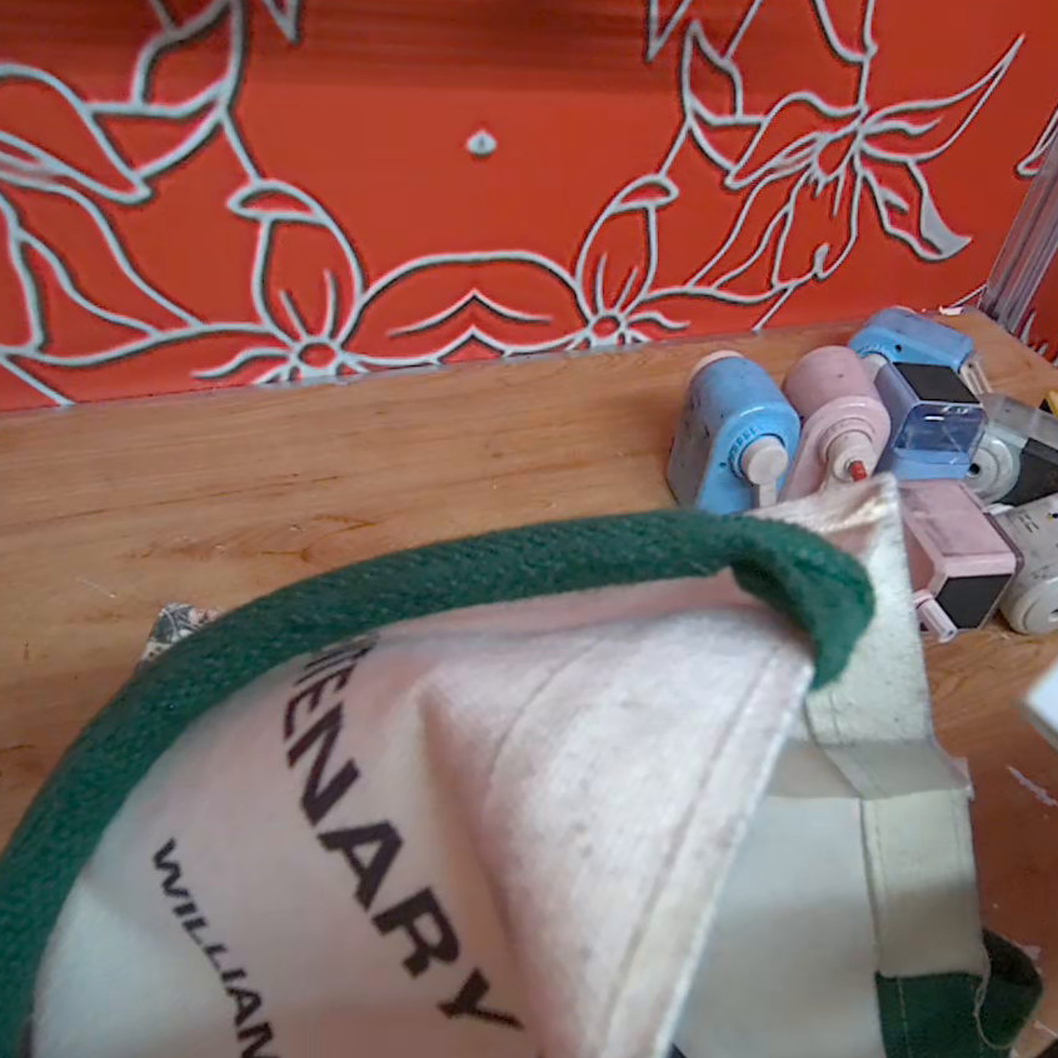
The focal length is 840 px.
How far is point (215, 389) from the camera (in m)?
0.553
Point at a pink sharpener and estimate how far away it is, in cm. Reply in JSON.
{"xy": [832, 387], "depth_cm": 50.2}
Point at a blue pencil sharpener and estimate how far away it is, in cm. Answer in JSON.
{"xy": [739, 434], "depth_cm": 48.7}
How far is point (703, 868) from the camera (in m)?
0.086
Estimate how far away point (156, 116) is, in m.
0.461
